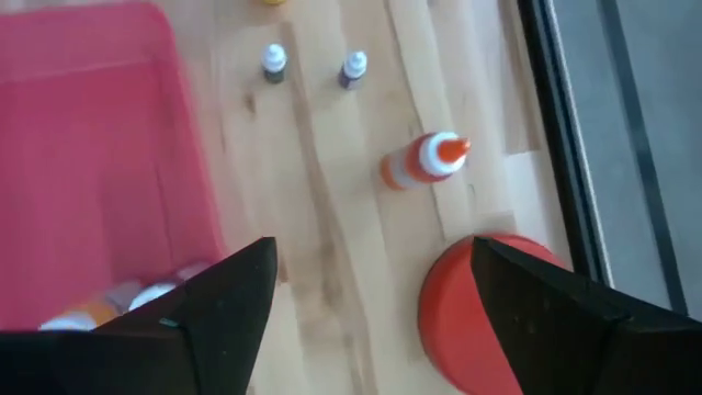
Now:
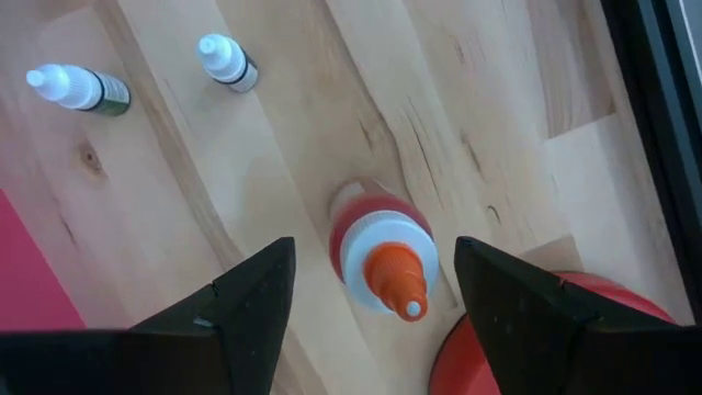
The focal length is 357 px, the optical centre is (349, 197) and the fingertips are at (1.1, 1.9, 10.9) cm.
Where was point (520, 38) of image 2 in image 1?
[496, 97]
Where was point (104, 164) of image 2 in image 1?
[258, 109]
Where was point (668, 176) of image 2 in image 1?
[565, 190]
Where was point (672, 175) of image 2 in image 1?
[567, 190]
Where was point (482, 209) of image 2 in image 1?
[465, 185]
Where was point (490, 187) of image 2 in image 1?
[472, 174]
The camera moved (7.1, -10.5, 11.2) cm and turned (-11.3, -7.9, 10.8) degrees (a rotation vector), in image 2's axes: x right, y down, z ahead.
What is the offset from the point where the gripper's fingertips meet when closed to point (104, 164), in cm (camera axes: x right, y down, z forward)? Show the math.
Match in image 1: (258, 109)
Lens distortion: small
Without the rotation = (258, 109) rotated by (11.3, 7.9, -10.8) degrees = (283, 49)
Disparity in x = 283 − 104 = 179 px
Pixels from centre = 283 − 349 = -66 px
Depth = (focal length × move right − pixels from centre × move ahead) ÷ disparity = (357 × 7.1 − (-66) × 11.2) ÷ 179 = (2534.7 − (-739.2)) ÷ 179 = 3273.9 ÷ 179 = 18.3 cm
Right of the camera = (x − centre x) × depth ÷ focal length = (104 − 349) × 18.3 ÷ 357 = -12.6 cm
Down from the camera = (y − centre y) × depth ÷ focal length = (164 − 197) × 18.3 ÷ 357 = -1.7 cm
Offset = (right, down, depth) − fingertips = (-12.6, -1.7, 18.3) − (1.1, 1.9, 10.9) = (-13.7, -3.6, 7.4) cm
Would the fingertips close on that exact spot? no
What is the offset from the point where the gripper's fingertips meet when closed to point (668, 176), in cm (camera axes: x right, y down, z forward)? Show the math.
Match in image 1: (565, 190)
Lens distortion: small
Without the rotation = (565, 190) rotated by (11.3, 7.9, -10.8) degrees = (636, 62)
Disparity in y = 62 − 176 = -114 px
Pixels from centre = 62 − 197 = -135 px
Depth = (focal length × move down − pixels from centre × move ahead) ÷ disparity = (357 × (-10.5) − (-135) × 11.2) ÷ (-114) = (-3748.5 − (-1512)) ÷ (-114) = -2236.5 ÷ (-114) = 19.6 cm
Right of the camera ≈ 17.7 cm
Down from the camera ≈ -1.2 cm
Offset = (right, down, depth) − fingertips = (17.7, -1.2, 19.6) − (1.1, 1.9, 10.9) = (16.6, -3.1, 8.7) cm
Would the fingertips close on that exact spot? no
